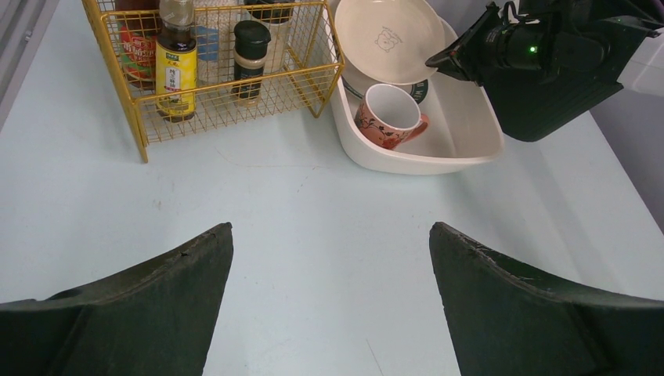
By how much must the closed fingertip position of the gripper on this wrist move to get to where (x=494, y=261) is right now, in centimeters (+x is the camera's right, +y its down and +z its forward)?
(4.8, 0.2, -5.1)

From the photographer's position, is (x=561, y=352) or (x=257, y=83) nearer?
(x=561, y=352)

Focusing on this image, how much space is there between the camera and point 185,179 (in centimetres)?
42.0

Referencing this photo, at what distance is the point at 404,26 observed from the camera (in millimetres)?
596

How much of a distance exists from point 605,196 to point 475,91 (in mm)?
373

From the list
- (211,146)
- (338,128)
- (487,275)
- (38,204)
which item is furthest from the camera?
(338,128)

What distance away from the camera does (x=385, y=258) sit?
0.455 metres

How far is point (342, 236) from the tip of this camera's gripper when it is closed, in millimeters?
305

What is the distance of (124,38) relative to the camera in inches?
14.16

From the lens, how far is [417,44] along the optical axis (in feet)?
1.948

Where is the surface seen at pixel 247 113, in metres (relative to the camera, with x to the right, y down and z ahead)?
(-0.127, -0.109, 0.496)

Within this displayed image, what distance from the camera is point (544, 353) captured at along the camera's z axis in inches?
2.67

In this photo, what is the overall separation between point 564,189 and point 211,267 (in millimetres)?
719

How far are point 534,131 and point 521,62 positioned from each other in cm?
23.9

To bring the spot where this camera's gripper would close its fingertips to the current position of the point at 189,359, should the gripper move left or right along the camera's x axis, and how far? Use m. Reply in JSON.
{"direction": "left", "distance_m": 0.044}

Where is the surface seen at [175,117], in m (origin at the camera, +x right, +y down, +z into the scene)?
(-0.190, -0.085, 0.402)

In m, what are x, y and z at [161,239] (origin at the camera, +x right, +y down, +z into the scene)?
(-0.194, 0.057, 0.377)

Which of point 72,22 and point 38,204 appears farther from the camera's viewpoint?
point 72,22

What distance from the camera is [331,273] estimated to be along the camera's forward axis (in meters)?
0.421

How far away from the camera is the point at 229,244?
0.146 m

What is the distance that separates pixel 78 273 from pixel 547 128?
2.406ft

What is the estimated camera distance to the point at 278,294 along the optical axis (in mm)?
389

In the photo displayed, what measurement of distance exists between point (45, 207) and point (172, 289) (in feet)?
1.216

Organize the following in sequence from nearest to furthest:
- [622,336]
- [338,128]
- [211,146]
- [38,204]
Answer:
[622,336], [38,204], [211,146], [338,128]

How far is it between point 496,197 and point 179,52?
0.522m

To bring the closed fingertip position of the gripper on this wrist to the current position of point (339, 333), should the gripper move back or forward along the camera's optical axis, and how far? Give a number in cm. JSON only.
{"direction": "forward", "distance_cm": 24.1}
